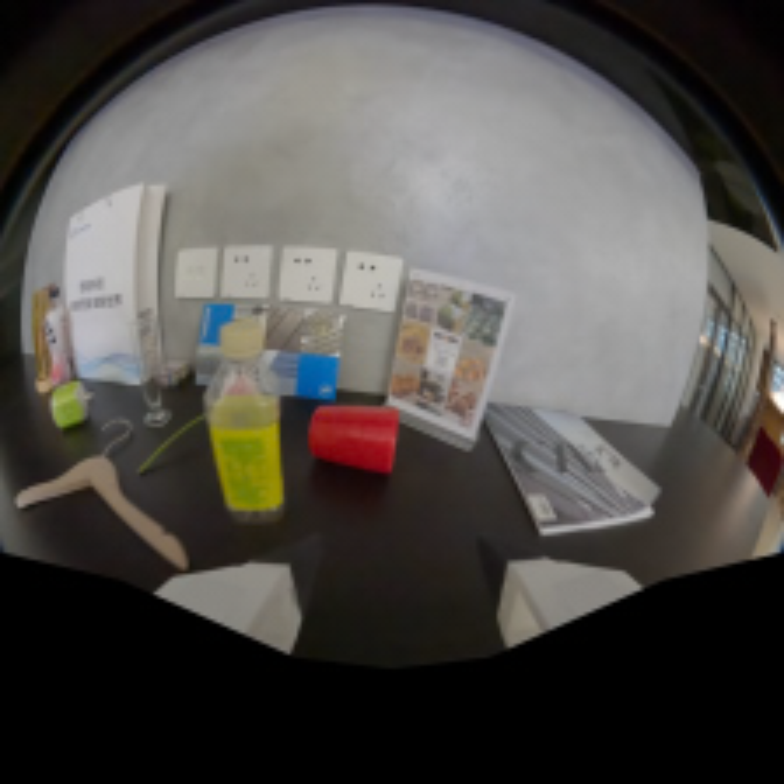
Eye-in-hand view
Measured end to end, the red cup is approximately 3.7in.
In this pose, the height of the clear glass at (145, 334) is 4.5in.
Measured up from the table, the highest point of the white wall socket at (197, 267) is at 8.8in.
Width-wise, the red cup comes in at 2.5in.
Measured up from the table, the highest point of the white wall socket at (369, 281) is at 8.6in.
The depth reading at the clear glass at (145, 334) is 15.2in.
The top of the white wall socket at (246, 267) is 8.8in above the table.
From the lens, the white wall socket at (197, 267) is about 15.7in away.
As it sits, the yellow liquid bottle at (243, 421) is 6.6in tall.
